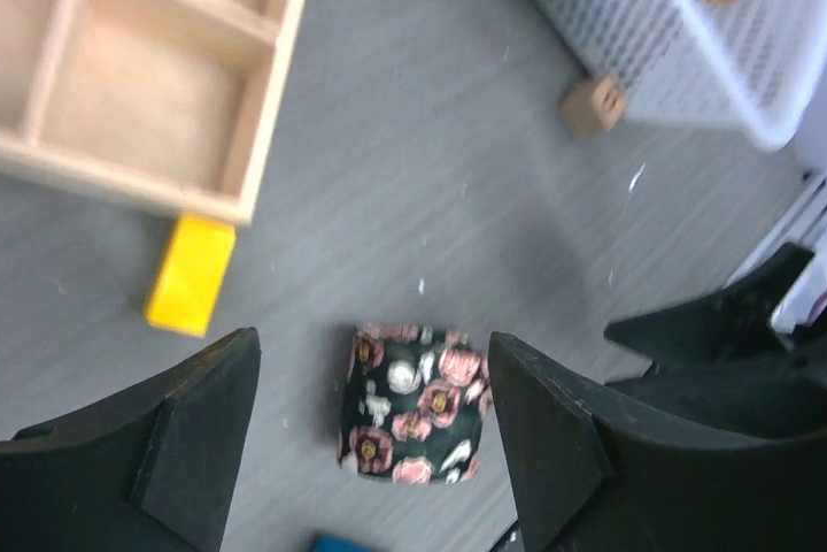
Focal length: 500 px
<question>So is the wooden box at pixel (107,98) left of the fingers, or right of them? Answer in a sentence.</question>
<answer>In this image, the wooden box at pixel (107,98) sits on the gripper's left.</answer>
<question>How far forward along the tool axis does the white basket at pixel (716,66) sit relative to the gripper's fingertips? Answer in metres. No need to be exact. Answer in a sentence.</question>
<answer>The forward distance from the fingertips along the gripper's axis to the white basket at pixel (716,66) is 0.19 m.</answer>
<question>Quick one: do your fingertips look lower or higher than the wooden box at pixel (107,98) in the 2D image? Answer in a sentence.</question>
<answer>The fingertips are lower in the 2D image.</answer>
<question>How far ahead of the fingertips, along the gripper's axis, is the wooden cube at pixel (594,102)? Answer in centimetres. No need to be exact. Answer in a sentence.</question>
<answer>The axial distance from the jaws to the wooden cube at pixel (594,102) is 23 cm.</answer>
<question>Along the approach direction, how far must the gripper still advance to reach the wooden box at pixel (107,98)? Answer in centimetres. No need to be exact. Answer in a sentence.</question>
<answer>Projected onto the approach axis, the distance from the fingertips to the wooden box at pixel (107,98) comes to 12 cm.</answer>
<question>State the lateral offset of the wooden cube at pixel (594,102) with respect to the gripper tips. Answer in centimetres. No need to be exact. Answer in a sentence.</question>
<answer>The sideways correction needed to align the end effector with the wooden cube at pixel (594,102) is 15 cm to the right.</answer>
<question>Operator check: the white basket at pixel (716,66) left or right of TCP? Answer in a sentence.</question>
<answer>The white basket at pixel (716,66) is positioned to the gripper's right.</answer>
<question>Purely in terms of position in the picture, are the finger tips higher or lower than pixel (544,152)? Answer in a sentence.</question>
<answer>The finger tips are lower in the picture.</answer>
